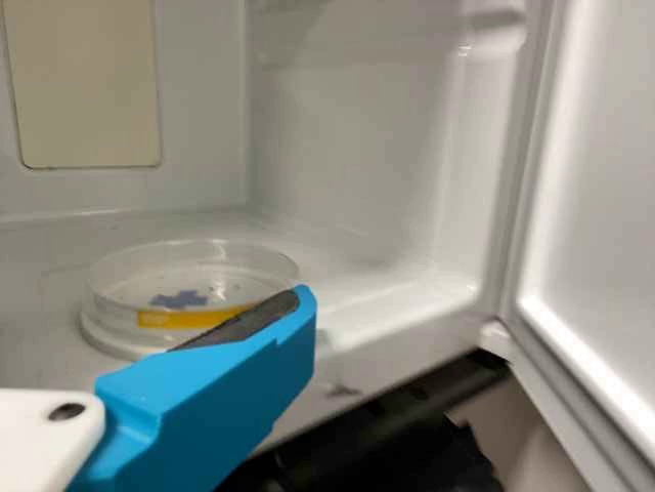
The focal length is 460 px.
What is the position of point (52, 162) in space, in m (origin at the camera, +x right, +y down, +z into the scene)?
(-0.198, -0.060, 0.334)

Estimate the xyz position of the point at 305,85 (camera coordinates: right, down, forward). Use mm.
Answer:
(-16, -121, 350)

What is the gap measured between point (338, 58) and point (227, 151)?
136 millimetres

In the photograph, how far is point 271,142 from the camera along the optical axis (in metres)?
0.392

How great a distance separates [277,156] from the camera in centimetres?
38.8

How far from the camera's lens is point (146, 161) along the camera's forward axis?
1.214ft

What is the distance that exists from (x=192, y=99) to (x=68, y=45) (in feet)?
0.303

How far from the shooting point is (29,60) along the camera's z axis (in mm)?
309

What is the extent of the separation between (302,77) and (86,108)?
0.522 ft

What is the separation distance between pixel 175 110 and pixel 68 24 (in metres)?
0.090

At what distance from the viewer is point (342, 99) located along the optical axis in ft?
1.053

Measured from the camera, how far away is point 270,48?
377 mm

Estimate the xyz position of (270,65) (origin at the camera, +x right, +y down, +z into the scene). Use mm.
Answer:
(-46, -148, 380)

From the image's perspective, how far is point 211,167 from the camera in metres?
0.401

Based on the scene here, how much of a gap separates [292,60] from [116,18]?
0.127m

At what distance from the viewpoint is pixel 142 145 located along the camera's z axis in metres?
0.366

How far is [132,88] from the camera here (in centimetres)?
35.0

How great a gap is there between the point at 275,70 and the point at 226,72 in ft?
0.143
